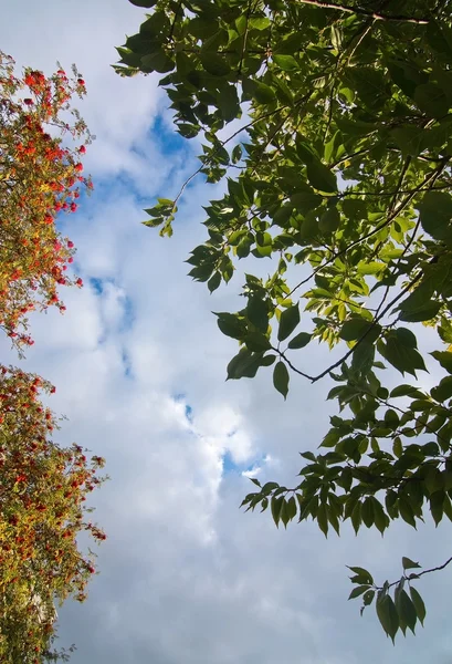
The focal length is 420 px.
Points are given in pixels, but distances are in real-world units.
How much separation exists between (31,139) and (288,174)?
618cm

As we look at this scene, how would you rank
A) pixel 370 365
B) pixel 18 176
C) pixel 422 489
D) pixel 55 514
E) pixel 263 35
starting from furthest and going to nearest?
1. pixel 55 514
2. pixel 18 176
3. pixel 263 35
4. pixel 422 489
5. pixel 370 365

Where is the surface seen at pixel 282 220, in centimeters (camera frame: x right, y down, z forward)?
(20, -39, 148)

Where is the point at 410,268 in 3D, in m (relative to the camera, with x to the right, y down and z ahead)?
(0.49, -0.17, 1.12)

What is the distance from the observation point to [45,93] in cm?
636

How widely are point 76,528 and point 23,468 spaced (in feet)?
5.35

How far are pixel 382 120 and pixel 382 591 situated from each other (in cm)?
132

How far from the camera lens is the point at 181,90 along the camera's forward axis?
5.16ft

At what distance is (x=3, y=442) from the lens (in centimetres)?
712

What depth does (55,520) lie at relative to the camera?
7.20 m

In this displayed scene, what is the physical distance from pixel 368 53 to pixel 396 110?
0.73 meters

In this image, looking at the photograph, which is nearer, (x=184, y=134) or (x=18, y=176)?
(x=184, y=134)

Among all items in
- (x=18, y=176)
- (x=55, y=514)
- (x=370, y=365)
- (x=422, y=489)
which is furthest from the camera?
(x=55, y=514)

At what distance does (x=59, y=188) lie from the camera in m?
6.58

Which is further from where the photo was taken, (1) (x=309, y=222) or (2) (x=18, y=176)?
(2) (x=18, y=176)

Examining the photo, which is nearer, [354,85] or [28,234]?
[354,85]

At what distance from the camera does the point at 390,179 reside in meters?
2.69

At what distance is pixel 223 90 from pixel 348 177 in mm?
1404

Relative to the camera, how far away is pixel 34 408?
7617 mm

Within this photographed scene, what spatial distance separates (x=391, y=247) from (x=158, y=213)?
4.27 feet

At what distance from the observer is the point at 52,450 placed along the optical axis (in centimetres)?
766

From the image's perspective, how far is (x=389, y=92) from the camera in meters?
1.20

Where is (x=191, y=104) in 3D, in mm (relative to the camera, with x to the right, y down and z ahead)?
(-136, -899, 1668)
